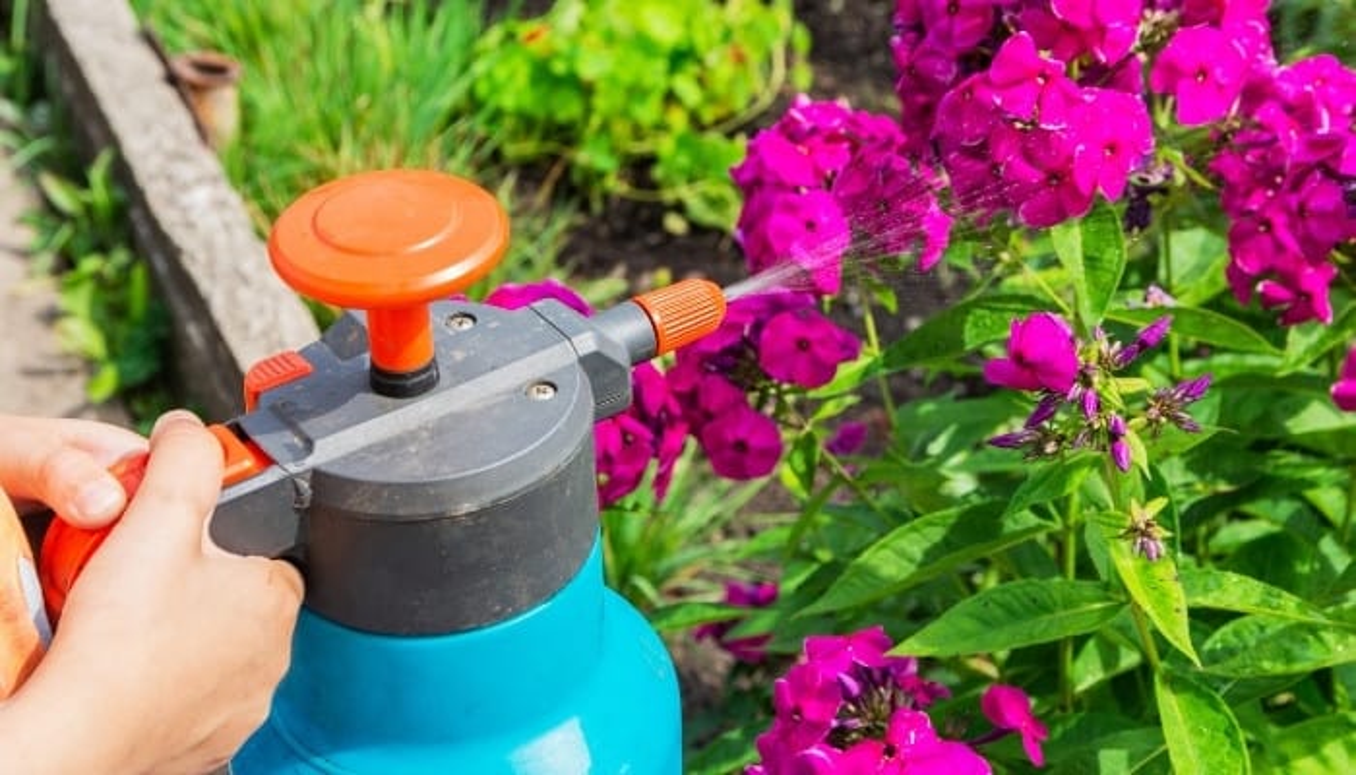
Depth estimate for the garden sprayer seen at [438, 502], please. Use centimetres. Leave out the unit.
84.7
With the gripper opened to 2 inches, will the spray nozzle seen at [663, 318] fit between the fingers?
Yep
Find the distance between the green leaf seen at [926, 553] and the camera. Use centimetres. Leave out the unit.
112.3
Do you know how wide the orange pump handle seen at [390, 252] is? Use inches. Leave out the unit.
2.8
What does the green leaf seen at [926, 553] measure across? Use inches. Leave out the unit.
0.9
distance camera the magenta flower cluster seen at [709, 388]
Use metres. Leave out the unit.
1.141
